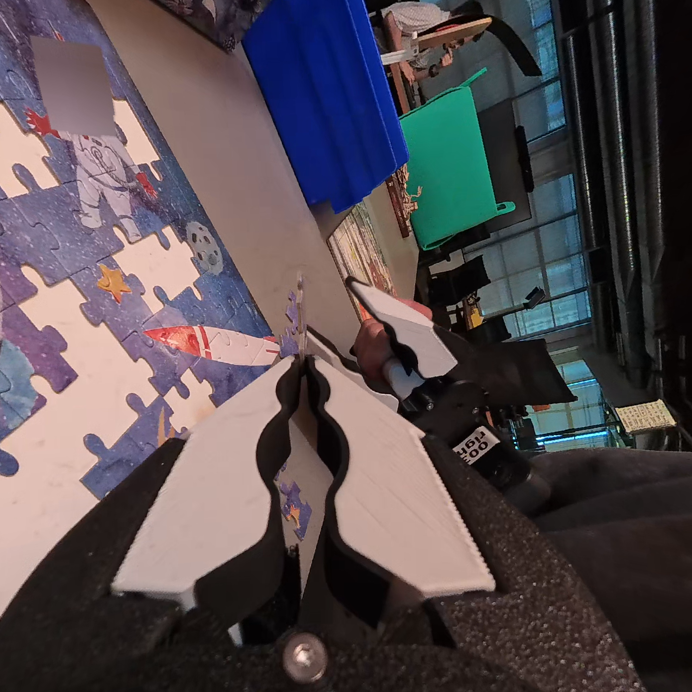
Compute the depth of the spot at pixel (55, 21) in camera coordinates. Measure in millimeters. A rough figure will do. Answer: Approx. 196 millimeters
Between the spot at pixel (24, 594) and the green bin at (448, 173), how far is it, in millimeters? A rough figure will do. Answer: Approx. 1478 millimeters
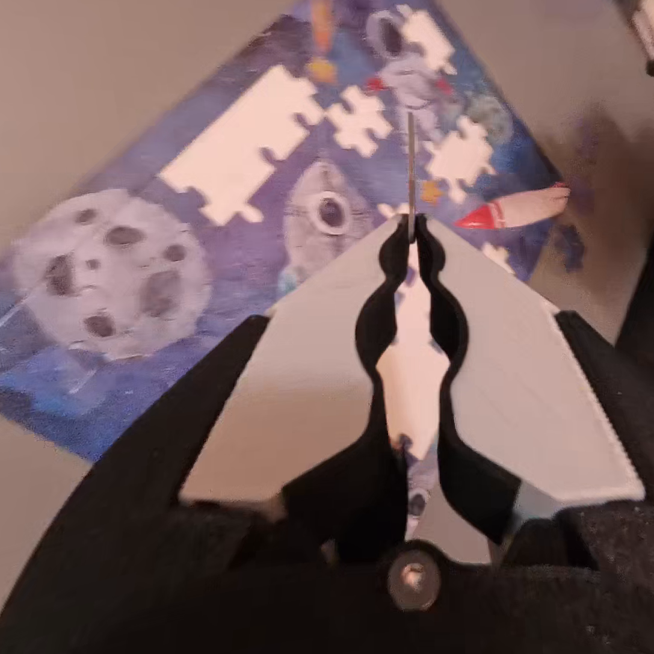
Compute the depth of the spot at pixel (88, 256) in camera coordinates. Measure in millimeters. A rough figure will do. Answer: Approx. 195 millimeters
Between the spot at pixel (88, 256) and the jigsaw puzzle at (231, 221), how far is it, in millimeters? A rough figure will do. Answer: Approx. 54 millimeters
